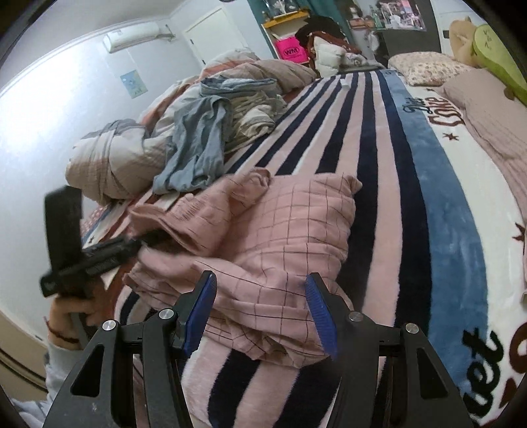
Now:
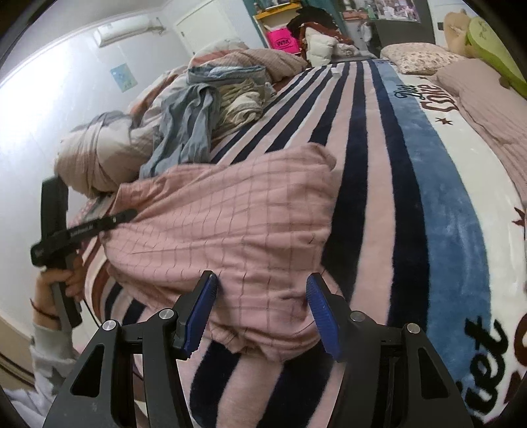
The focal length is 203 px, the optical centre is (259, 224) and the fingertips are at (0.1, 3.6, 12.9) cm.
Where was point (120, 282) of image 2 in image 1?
[136, 292]
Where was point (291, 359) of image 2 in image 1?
[307, 366]
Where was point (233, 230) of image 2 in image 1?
[252, 245]
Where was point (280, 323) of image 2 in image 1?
[295, 330]
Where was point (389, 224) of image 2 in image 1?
[396, 243]
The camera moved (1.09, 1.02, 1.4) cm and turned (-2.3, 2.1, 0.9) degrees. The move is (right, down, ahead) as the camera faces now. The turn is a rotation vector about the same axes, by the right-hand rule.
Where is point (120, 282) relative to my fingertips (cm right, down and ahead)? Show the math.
In image 1: (136, 292)
Lens distortion: too large to triangulate
Depth ≈ 23.4 cm
Right of the camera ≈ -20.2 cm
Down from the camera ≈ 8.5 cm
From the fingertips = (right, down, depth) - fingertips = (-20.2, 8.5, 23.4) - (0.1, 3.6, 12.9) = (-20.3, 4.9, 10.5) cm
Between the fingers? no
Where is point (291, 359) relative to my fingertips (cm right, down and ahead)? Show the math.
In image 1: (307, 366)
Lens distortion: too large to triangulate
Depth ≈ 11.6 cm
Right of the camera ≈ 2.2 cm
Down from the camera ≈ 9.3 cm
From the fingertips = (right, down, depth) - fingertips = (2.2, 9.3, 11.6) - (0.1, 3.6, 12.9) = (2.1, 5.7, -1.3) cm
Between the fingers? no
